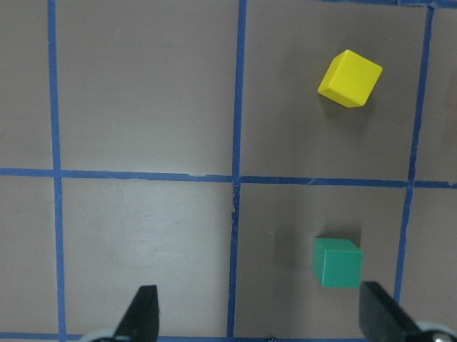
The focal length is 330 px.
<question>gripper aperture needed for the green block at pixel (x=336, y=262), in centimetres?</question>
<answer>6.6 centimetres.</answer>
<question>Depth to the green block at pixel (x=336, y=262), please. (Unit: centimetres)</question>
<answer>42.0 centimetres.</answer>
